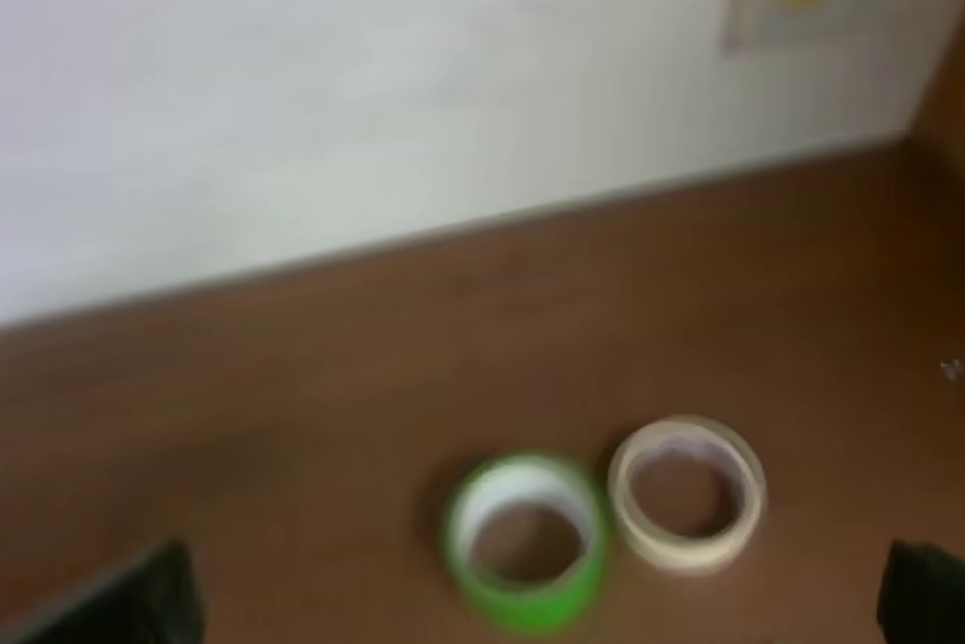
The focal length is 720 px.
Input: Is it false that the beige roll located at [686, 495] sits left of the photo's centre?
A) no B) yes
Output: B
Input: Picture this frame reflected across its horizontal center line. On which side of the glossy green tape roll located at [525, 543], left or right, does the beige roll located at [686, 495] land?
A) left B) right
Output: B
